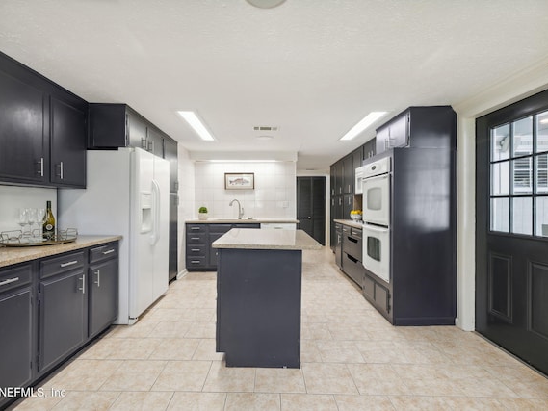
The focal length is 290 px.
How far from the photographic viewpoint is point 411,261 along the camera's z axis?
118 inches

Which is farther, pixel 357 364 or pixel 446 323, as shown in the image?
pixel 446 323

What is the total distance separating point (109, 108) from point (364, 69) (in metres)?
2.49

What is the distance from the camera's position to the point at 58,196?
9.46 feet

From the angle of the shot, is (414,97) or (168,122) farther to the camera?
(168,122)

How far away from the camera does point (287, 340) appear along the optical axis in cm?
220

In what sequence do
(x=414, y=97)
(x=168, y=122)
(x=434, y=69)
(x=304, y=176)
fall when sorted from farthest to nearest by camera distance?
(x=304, y=176)
(x=168, y=122)
(x=414, y=97)
(x=434, y=69)

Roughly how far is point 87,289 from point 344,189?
4829 mm

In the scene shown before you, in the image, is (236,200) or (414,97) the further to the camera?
(236,200)

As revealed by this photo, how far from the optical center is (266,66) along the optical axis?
214 cm

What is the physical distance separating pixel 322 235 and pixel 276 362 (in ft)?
22.3

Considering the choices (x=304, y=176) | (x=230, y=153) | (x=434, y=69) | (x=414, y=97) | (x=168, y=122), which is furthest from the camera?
(x=304, y=176)

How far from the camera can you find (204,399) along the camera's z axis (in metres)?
1.81

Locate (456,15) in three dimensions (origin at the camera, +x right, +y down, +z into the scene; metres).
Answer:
(0.98, -1.02, 1.58)

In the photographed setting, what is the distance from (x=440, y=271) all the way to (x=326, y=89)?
2134 millimetres

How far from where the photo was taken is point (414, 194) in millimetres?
3005

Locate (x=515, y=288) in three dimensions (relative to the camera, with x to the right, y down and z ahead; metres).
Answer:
(1.95, 0.67, 2.41)

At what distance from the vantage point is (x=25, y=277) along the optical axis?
1.77 metres

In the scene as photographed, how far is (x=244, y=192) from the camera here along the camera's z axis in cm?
593

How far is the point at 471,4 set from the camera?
1494 millimetres

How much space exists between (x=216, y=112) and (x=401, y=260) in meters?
2.51

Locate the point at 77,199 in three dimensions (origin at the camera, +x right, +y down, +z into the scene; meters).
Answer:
(-1.97, -0.06, 2.89)

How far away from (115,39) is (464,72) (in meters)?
2.49
